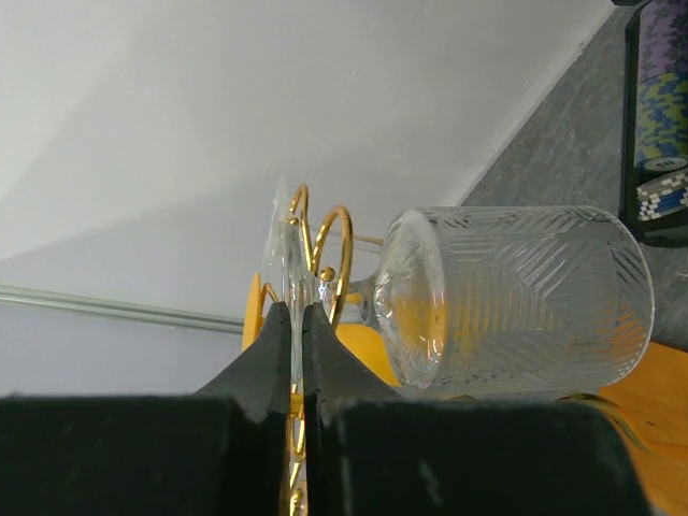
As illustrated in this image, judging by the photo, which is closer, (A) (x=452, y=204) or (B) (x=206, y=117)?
(B) (x=206, y=117)

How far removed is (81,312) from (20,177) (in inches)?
14.49

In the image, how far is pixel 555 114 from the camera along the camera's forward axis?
583mm

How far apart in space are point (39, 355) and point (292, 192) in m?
0.628

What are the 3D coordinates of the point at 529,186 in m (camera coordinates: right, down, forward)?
(0.231, -0.090, 0.605)

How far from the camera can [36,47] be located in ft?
1.776

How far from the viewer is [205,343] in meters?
1.038

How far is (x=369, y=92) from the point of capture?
2.050 feet

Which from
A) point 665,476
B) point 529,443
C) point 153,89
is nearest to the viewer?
point 529,443

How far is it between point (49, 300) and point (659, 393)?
3.418ft

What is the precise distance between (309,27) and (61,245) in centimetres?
62.3

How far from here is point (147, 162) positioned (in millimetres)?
696

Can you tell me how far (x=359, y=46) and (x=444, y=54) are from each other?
0.106m

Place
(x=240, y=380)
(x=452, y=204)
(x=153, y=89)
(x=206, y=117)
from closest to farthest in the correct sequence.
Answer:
1. (x=240, y=380)
2. (x=153, y=89)
3. (x=206, y=117)
4. (x=452, y=204)

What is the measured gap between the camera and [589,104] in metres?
0.534

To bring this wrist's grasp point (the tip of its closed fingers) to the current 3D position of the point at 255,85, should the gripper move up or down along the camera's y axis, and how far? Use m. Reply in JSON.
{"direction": "up", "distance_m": 0.245}

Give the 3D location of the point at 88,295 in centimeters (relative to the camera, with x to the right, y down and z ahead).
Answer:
(-55.7, 8.1, 96.6)

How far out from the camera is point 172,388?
3.131 feet

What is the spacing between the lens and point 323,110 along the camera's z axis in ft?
2.109

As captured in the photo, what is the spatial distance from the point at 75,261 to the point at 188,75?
0.503m

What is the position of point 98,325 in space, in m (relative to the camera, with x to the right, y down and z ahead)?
(-0.536, 0.147, 0.968)

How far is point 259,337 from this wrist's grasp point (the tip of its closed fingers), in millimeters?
39

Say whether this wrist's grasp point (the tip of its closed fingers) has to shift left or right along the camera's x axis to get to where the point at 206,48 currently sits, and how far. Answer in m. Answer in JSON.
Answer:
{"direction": "left", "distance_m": 0.155}

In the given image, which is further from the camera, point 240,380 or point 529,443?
point 240,380

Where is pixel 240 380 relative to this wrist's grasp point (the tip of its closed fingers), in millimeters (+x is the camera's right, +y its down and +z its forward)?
(-4, 5, -65)

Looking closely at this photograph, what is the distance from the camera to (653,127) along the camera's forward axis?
37.6 cm
